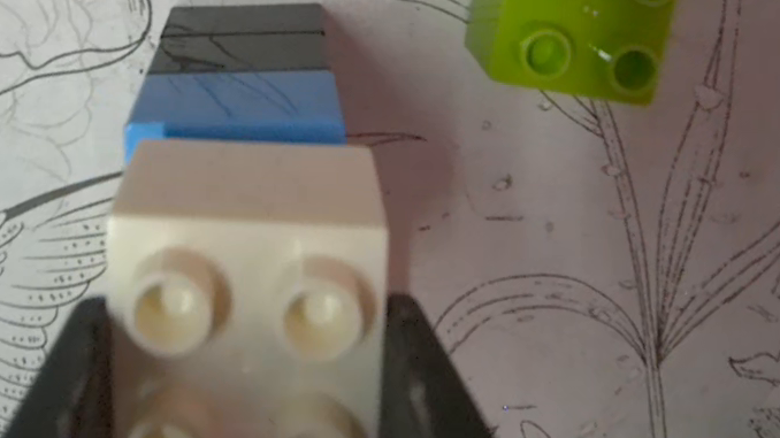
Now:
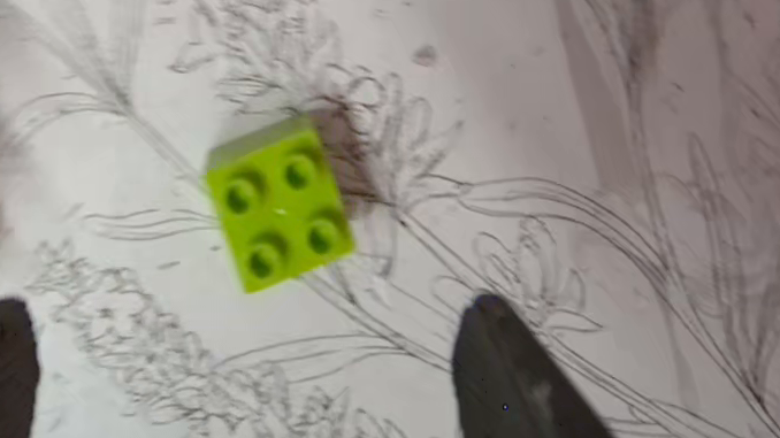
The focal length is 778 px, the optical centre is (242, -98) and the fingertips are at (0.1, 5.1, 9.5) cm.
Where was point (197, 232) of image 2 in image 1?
out of view
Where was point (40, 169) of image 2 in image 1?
[524, 345]
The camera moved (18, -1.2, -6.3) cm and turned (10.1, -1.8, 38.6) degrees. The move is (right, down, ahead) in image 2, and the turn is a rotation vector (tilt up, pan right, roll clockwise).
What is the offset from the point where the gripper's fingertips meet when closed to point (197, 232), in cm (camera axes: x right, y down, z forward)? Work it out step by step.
Match in image 1: out of view, so can't triangulate
Depth ≈ 22.1 cm
Right of the camera ≈ -1.3 cm
Down from the camera ≈ 8.8 cm
Offset = (right, down, depth) - fingertips = (-1.3, 8.8, 22.1) - (0.1, 5.1, 9.5) = (-1.4, 3.7, 12.6) cm
Is that point where the fingertips would close? no
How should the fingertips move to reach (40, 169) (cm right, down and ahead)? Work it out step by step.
Match in image 1: (524, 345)
Lens distortion: small
With the camera's turn undone = (524, 345) rotated by (-10.1, 1.8, -38.6) degrees = (868, 217)
Disparity in x = 868 - 40 = 828 px
Pixels from centre = 868 - 242 = 626 px
Depth = (focal length · move right - pixels from centre · move ahead) / disparity = (778 · 18 - 626 · (-6.3)) / 828 = (14004 - (-3943.8)) / 828 = 17947.8 / 828 = 21.7 cm
Right of the camera ≈ -5.6 cm
Down from the camera ≈ 6.9 cm
Offset = (right, down, depth) - fingertips = (-5.6, 6.9, 21.7) - (0.1, 5.1, 9.5) = (-5.7, 1.8, 12.2) cm
Is that point where the fingertips would close? no
